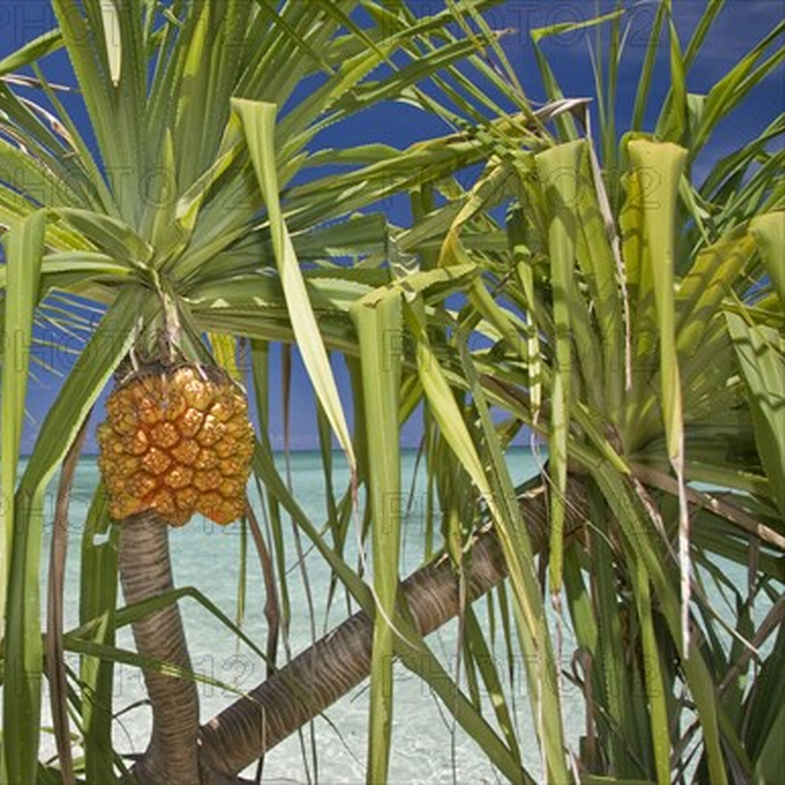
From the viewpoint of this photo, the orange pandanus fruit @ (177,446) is 2.05 metres away.
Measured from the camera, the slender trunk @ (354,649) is 2.37 metres away.
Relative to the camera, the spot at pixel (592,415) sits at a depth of 2.34 metres.
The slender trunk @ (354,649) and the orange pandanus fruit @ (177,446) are 0.48 metres apart.
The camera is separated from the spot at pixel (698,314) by 2.27 metres.
